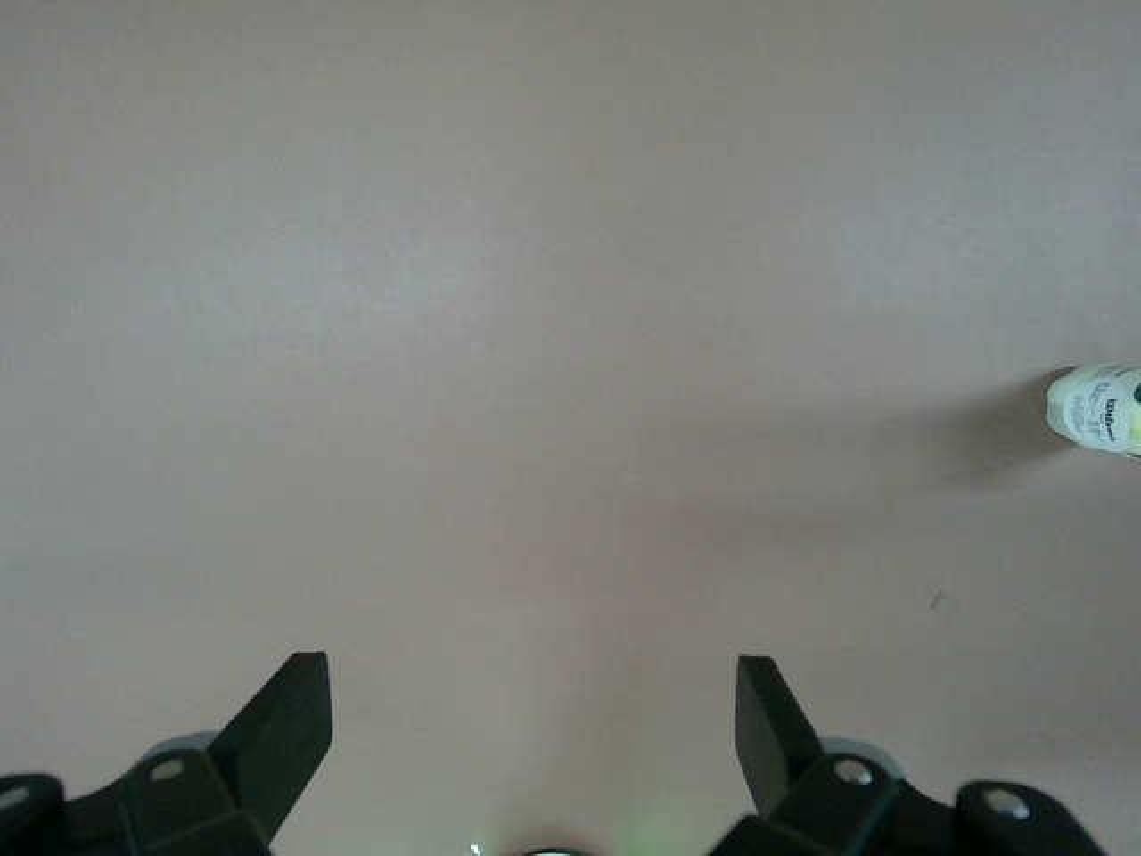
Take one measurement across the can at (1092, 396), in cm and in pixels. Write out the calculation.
True size ≈ 7.2 cm
Edges: (1092, 366), (1092, 448)
Apparent size = 448 - 366 = 82 px
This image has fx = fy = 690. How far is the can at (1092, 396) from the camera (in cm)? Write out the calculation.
Distance = focal length × true size / apparent size = 690 × 7.2 / 82 = 60.6 cm
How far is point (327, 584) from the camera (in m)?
0.667
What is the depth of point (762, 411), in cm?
63.6
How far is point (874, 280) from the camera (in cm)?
61.9
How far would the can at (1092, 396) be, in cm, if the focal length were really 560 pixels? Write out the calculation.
Distance = focal length × true size / apparent size = 560 × 7.2 / 82 = 49.2 cm
